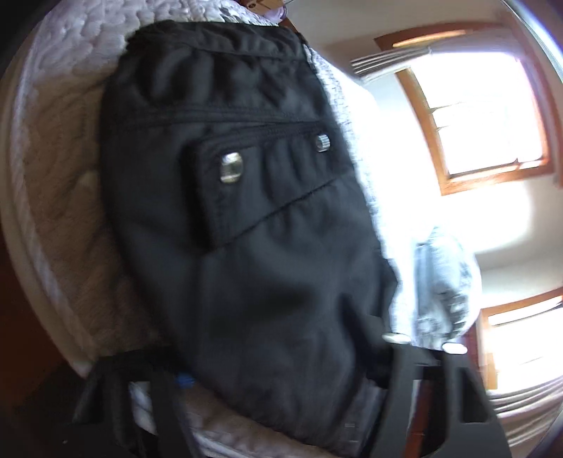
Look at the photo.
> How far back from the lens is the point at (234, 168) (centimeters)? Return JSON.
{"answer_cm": 7.9}
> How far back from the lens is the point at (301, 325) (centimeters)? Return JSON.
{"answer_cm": 11.6}
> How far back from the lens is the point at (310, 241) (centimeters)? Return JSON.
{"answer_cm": 12.5}
